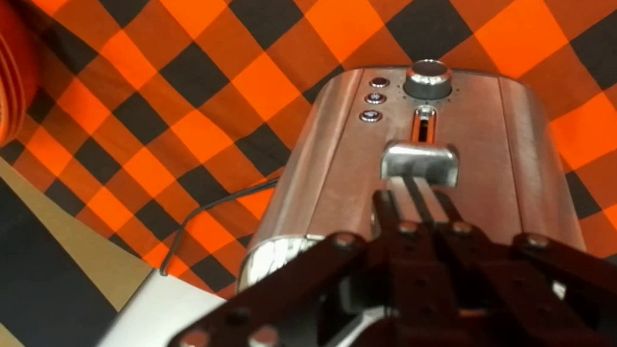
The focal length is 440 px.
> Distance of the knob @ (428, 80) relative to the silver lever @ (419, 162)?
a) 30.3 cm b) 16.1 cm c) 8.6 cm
c)
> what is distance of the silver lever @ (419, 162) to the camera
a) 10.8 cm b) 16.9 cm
b)
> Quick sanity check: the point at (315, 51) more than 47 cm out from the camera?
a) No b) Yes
a)
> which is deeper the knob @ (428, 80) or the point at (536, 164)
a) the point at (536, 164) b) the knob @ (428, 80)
b)
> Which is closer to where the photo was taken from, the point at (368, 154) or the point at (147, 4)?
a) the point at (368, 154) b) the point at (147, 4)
a)
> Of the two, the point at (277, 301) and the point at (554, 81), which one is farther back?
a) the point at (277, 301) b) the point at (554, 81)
b)
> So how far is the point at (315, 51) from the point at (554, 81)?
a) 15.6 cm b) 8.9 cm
a)
